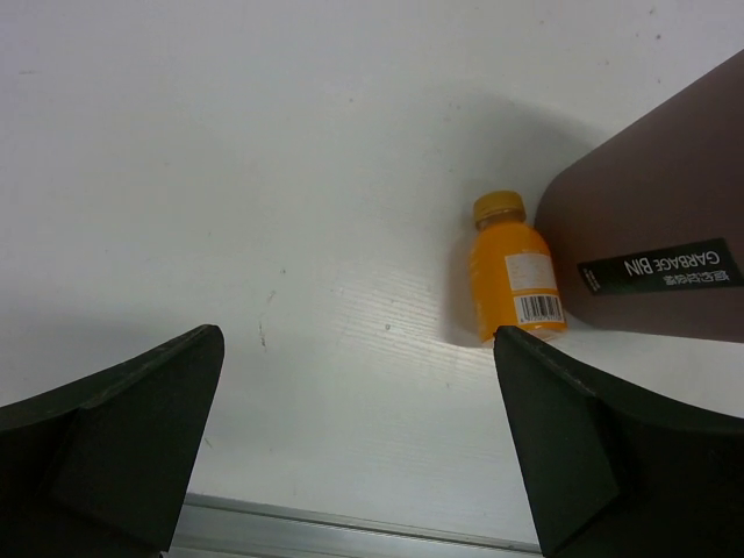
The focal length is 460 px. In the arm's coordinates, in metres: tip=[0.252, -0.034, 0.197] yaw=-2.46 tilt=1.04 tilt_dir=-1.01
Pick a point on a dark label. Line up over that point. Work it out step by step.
Dark label: pixel (703, 264)
Going straight down, the gripper lands at: (313, 343)
Gap right in the image ≈ 0.185 m
Gap up in the image ≈ 0.037 m
Image right, in the arm's axes = (cos(yaw), sin(yaw)) = (cos(-2.46), sin(-2.46)) = (-0.777, -0.630)
Image up, in the arm's axes = (-sin(yaw), cos(yaw)) = (0.630, -0.777)
Move = gap right × image right + gap up × image up = 0.185 × (-0.777, -0.630) + 0.037 × (0.630, -0.777) = (-0.120, -0.145) m
Target = tip + move = (0.252, -0.034) + (-0.120, -0.145) = (0.132, -0.179) m
Distance to move = √((-0.120)² + (-0.145)²) = 0.188 m
Lined up to begin with (within 0.02 m)? 0.188 ≥ 0.02, so no
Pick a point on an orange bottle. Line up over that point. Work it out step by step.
Orange bottle: pixel (513, 279)
Going straight down, the gripper lands at: (313, 343)
Gap right in the image ≈ 0.132 m
Gap up in the image ≈ 0.042 m
Image right, in the arm's axes = (cos(yaw), sin(yaw)) = (cos(-2.46), sin(-2.46)) = (-0.777, -0.630)
Image up, in the arm's axes = (-sin(yaw), cos(yaw)) = (0.630, -0.777)
Move = gap right × image right + gap up × image up = 0.132 × (-0.777, -0.630) + 0.042 × (0.630, -0.777) = (-0.076, -0.116) m
Target = tip + move = (0.252, -0.034) + (-0.076, -0.116) = (0.176, -0.150) m
Distance to move = √((-0.076)² + (-0.116)²) = 0.139 m
Lined up to begin with (within 0.02 m)? 0.139 ≥ 0.02, so no
